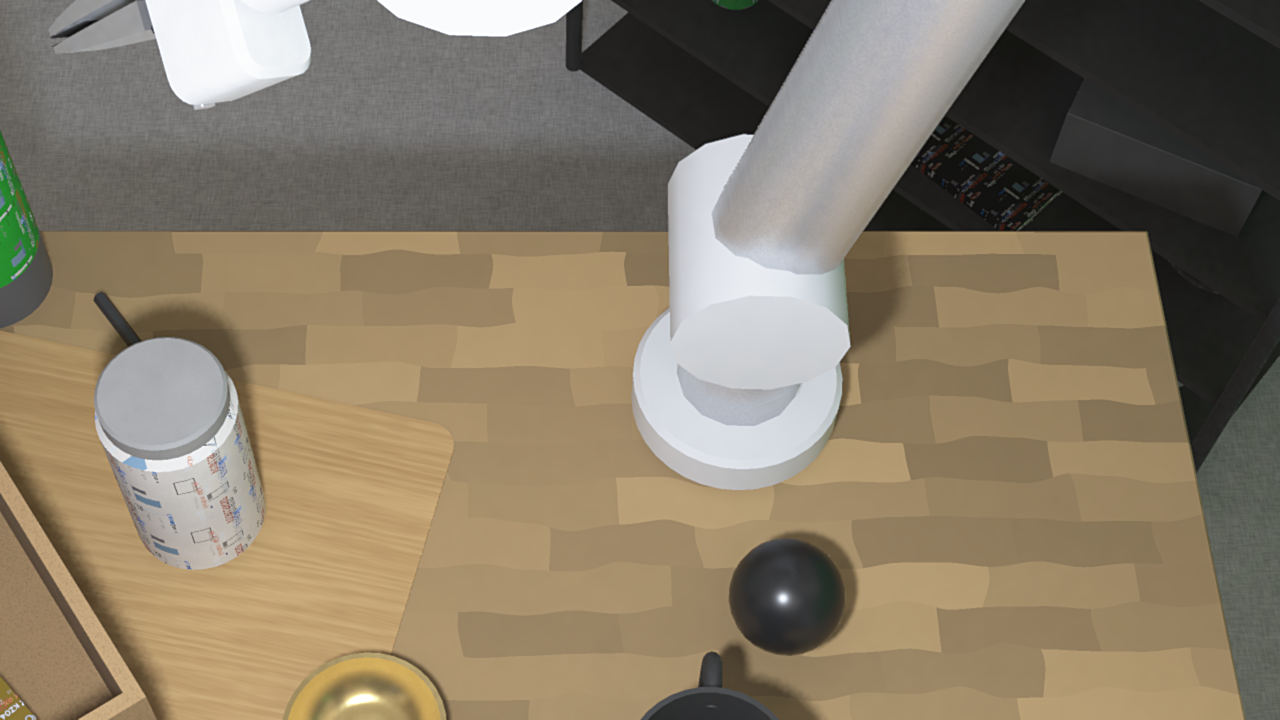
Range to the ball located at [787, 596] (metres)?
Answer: 1.1
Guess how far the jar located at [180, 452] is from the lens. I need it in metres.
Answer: 1.0
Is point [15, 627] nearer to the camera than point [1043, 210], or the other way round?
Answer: point [15, 627]
